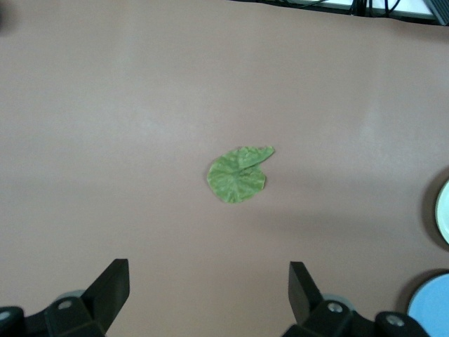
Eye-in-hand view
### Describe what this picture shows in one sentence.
A green leaf lies on a plain beige surface, with two black gripper fingers at the bottom and parts of two round objects, one blue and one pale, at the right edge.

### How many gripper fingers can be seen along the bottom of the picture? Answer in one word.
Two

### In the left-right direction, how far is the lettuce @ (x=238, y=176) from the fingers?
3.5 cm to the right.

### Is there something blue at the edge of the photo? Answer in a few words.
Yes, at the lower right.

